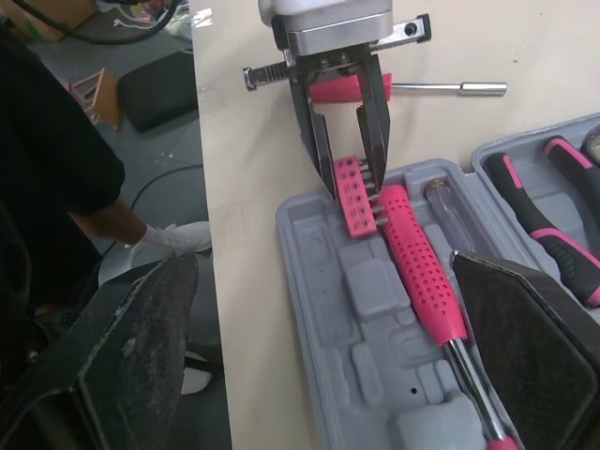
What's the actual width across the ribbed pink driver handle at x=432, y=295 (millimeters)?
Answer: 21
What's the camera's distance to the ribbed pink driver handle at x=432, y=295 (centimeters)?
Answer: 19.1
